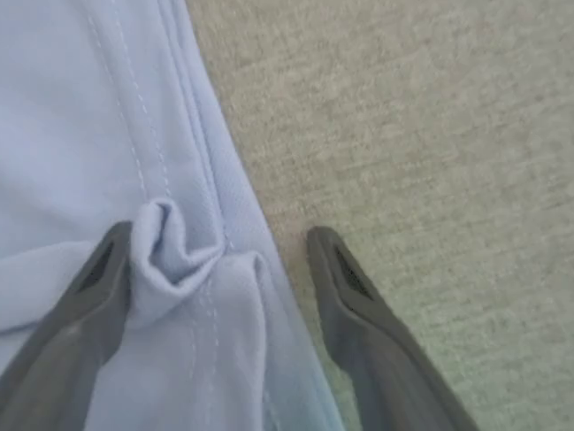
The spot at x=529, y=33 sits 11 cm from the camera.
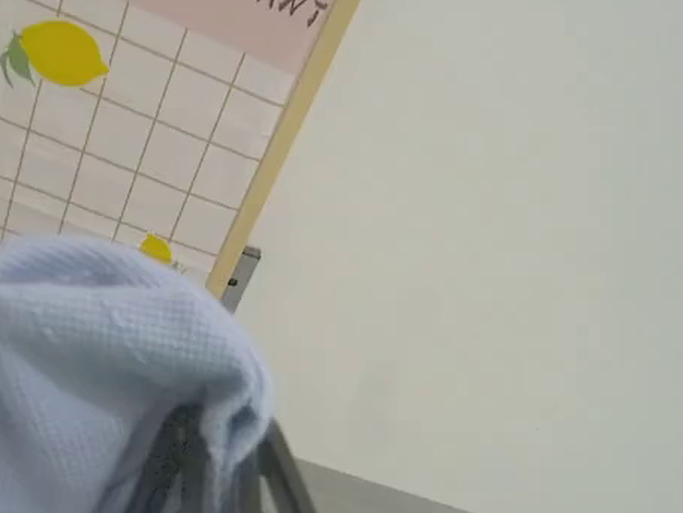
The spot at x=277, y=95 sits 65 cm from the camera.
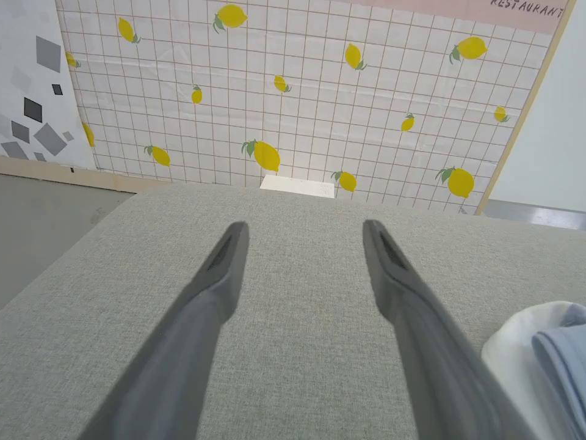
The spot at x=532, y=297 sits 28 cm from the camera.
